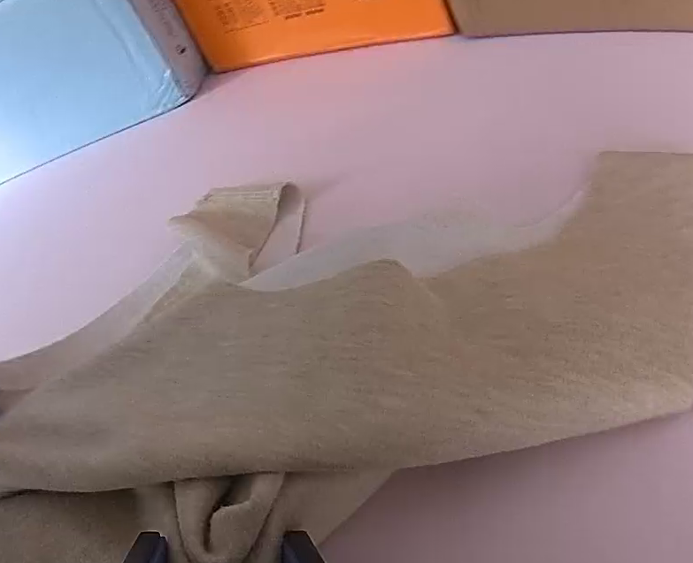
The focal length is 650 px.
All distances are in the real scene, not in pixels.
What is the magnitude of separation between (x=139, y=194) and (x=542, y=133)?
23.2 centimetres

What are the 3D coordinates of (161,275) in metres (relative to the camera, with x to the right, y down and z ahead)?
(-0.081, -0.004, 0.285)

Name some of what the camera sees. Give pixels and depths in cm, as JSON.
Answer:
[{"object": "table", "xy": [680, 508], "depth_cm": 14.6}]

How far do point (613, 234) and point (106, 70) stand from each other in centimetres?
38.7

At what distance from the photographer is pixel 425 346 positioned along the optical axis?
0.18 meters

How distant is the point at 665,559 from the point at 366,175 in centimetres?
21.4

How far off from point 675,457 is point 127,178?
35.4 centimetres

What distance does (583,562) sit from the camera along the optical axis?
14.5 centimetres

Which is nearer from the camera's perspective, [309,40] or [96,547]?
[96,547]

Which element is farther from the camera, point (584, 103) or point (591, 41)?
point (591, 41)

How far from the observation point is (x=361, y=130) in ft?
1.12

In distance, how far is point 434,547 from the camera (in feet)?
0.52

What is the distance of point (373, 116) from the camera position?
350mm

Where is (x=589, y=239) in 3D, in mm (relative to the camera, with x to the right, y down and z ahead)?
(68, -14, 179)

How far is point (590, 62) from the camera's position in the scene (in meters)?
0.33

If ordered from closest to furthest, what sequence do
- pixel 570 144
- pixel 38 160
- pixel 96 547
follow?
pixel 96 547, pixel 570 144, pixel 38 160

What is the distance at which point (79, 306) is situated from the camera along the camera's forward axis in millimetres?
308

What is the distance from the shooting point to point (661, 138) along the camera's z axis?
26.1cm
